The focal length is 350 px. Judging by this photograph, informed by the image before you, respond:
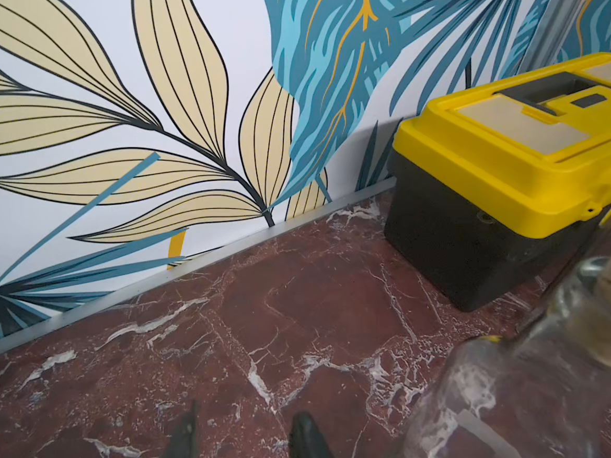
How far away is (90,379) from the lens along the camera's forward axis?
0.324 meters

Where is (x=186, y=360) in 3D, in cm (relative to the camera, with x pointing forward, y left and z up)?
(35.3, 12.7, -13.0)

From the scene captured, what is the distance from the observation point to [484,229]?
35.8cm

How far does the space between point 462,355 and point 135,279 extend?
39.0cm

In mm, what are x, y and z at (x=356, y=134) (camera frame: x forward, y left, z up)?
(552, -71, 133)

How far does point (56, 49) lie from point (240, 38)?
175mm

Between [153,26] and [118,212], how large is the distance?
0.611 ft

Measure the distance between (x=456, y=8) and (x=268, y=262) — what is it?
424 millimetres

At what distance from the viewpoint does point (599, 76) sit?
1.587ft

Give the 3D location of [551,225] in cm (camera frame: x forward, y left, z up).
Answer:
(33.2, -19.8, 0.3)

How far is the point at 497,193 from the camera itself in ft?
1.124

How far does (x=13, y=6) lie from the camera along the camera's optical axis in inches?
9.07

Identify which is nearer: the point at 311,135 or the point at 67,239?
the point at 67,239

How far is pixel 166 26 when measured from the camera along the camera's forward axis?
307mm

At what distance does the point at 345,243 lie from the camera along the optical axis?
0.504 m

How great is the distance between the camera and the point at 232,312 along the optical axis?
40.3 centimetres

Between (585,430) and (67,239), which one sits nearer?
(585,430)

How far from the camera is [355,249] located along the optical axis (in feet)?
1.630

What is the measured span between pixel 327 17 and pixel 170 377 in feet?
1.341

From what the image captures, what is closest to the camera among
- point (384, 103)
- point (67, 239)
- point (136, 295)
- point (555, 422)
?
point (555, 422)

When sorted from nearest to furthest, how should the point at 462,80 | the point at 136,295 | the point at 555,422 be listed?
the point at 555,422, the point at 136,295, the point at 462,80

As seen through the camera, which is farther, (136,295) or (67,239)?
(136,295)

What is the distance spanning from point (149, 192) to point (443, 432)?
1.132 feet
